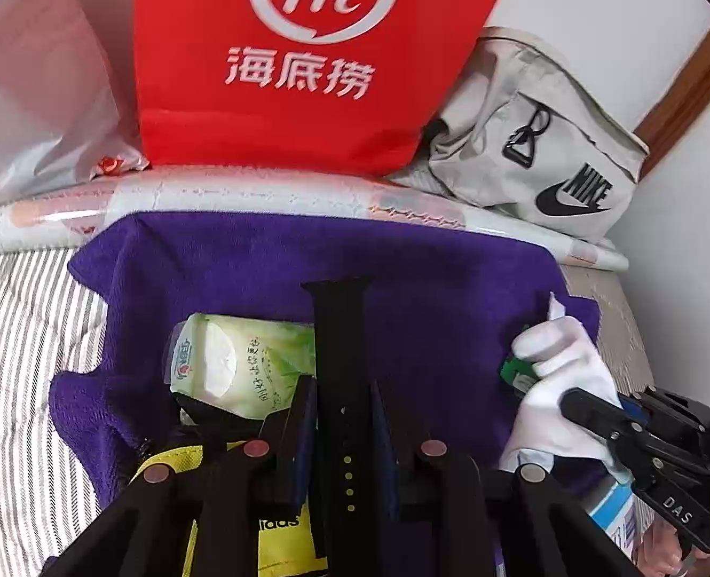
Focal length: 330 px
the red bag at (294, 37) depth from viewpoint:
15 centimetres.
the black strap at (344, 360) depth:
13 centimetres.
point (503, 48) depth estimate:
20 centimetres.
